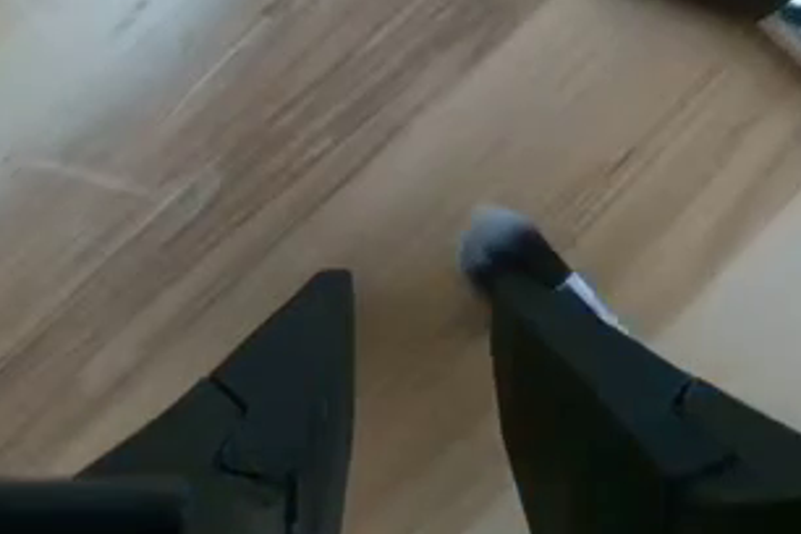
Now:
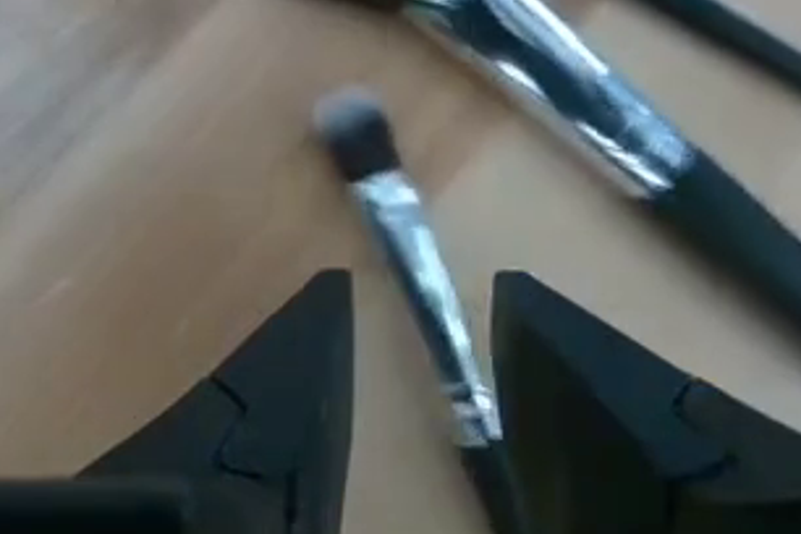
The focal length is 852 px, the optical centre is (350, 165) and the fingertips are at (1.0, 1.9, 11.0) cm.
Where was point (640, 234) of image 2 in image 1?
out of view
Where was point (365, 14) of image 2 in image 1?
[713, 19]
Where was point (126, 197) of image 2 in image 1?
[444, 197]
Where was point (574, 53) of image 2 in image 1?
out of view
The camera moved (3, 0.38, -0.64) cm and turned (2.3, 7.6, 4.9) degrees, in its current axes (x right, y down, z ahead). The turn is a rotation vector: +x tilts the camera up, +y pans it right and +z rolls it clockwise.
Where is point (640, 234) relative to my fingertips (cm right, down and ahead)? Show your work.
Same point in image 1: out of view, so can't triangulate
Depth by eye ≈ 13.9 cm
Right of the camera = (x - centre x) · depth / focal length = (640 - 350) · 13.9 / 852 = 4.7 cm
Down from the camera = (y - centre y) · depth / focal length = (234 - 165) · 13.9 / 852 = 1.1 cm
Offset = (right, down, depth) - fingertips = (4.7, 1.1, 13.9) - (1.0, 1.9, 11.0) = (3.7, -0.8, 2.9) cm
Is that point where the fingertips would close? no
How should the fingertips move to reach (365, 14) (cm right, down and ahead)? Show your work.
Same point in image 1: (713, 19)
Lens distortion: small
Without the rotation = (713, 19) rotated by (-2.3, -7.6, -4.9) degrees = (573, 35)
Parallax in x = 573 - 365 = 208 px
Pixels from centre = 573 - 350 = 223 px
Depth = (focal length · move right - pixels from centre · move ahead) / parallax = (852 · 3 - 223 · (-0.64)) / 208 = (2556 - (-142.72)) / 208 = 2698.72 / 208 = 13.0 cm
Right of the camera = (x - centre x) · depth / focal length = (365 - 350) · 13.0 / 852 = 0.2 cm
Down from the camera = (y - centre y) · depth / focal length = (14 - 165) · 13.0 / 852 = -2.3 cm
Offset = (right, down, depth) - fingertips = (0.2, -2.3, 13.0) - (1.0, 1.9, 11.0) = (-0.8, -4.2, 2.0) cm
Is that point where the fingertips would close? no
